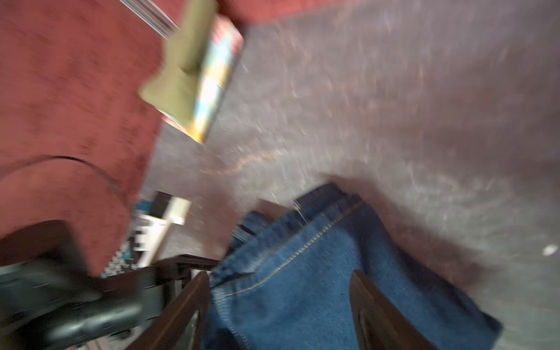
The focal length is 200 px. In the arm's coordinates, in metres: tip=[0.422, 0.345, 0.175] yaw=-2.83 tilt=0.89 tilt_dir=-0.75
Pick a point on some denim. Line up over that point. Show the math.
Denim: at (287, 288)
Spot straight below the gripper: (337, 259)
Gap right in the image ≈ -0.048 m
Gap up in the image ≈ -0.026 m
Image right, in the arm's axes = (cos(yaw), sin(yaw)) = (cos(-2.83), sin(-2.83)) = (-0.952, -0.307)
Image up, in the arm's axes = (-sin(yaw), cos(yaw)) = (0.307, -0.952)
Move = gap right * image right + gap up * image up = -0.048 * (-0.952, -0.307) + (-0.026) * (0.307, -0.952) = (0.038, 0.039) m
Target = tip + move = (0.422, 0.345) + (0.038, 0.039) = (0.460, 0.384) m
Distance to move = sqrt(0.038^2 + 0.039^2) = 0.054 m
Lined up before the move (within 0.02 m)? 0.054 >= 0.02, so no
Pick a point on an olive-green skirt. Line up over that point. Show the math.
Olive-green skirt: at (181, 75)
Spot straight below the gripper: (337, 259)
Gap right in the image ≈ -0.268 m
Gap up in the image ≈ 0.293 m
Image right, in the arm's axes = (cos(yaw), sin(yaw)) = (cos(-2.83), sin(-2.83)) = (-0.952, -0.307)
Image up, in the arm's axes = (-sin(yaw), cos(yaw)) = (0.307, -0.952)
Move = gap right * image right + gap up * image up = -0.268 * (-0.952, -0.307) + 0.293 * (0.307, -0.952) = (0.345, -0.197) m
Target = tip + move = (0.422, 0.345) + (0.345, -0.197) = (0.767, 0.148) m
Distance to move = sqrt(0.345^2 + (-0.197)^2) = 0.397 m
Lined up before the move (within 0.02 m)? 0.397 >= 0.02, so no
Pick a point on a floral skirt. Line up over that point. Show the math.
Floral skirt: at (214, 84)
Spot straight below the gripper: (337, 259)
Gap right in the image ≈ -0.229 m
Gap up in the image ≈ 0.290 m
Image right, in the arm's axes = (cos(yaw), sin(yaw)) = (cos(-2.83), sin(-2.83)) = (-0.952, -0.307)
Image up, in the arm's axes = (-sin(yaw), cos(yaw)) = (0.307, -0.952)
Move = gap right * image right + gap up * image up = -0.229 * (-0.952, -0.307) + 0.290 * (0.307, -0.952) = (0.307, -0.206) m
Target = tip + move = (0.422, 0.345) + (0.307, -0.206) = (0.729, 0.139) m
Distance to move = sqrt(0.307^2 + (-0.206)^2) = 0.370 m
Lined up before the move (within 0.02 m)? 0.370 >= 0.02, so no
